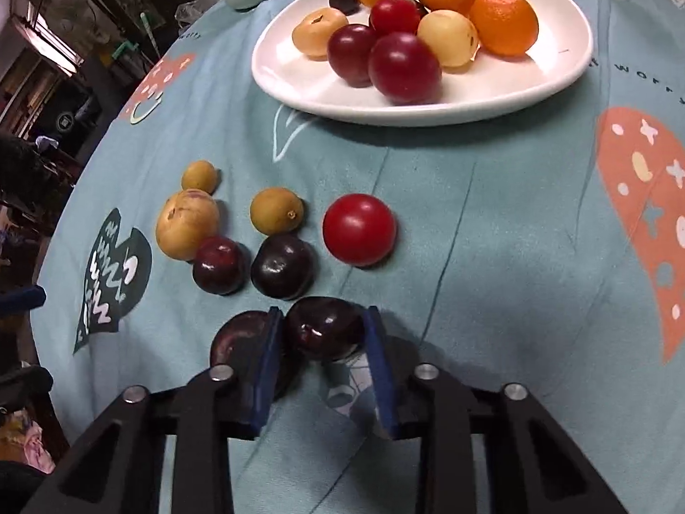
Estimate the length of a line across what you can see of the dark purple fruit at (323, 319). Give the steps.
Real size ~ 2.6 cm
Endpoints: (323, 297), (323, 361)
Apparent size = 361 - 297 = 64 px
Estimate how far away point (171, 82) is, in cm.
32.1
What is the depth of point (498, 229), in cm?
11.5
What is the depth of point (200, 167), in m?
0.188
